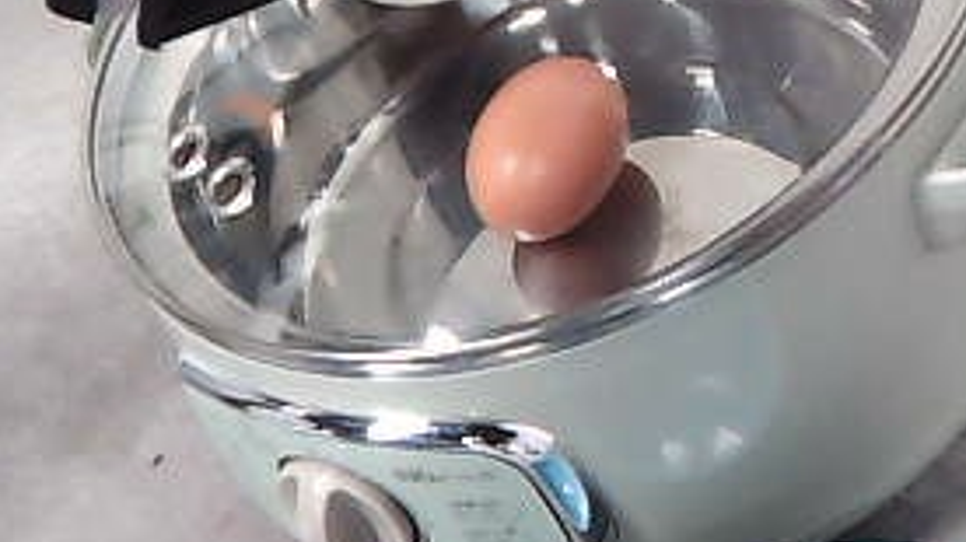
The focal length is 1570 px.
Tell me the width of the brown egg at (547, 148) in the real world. I'd put it at 52 mm.
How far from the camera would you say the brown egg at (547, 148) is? Approximately 438 mm.
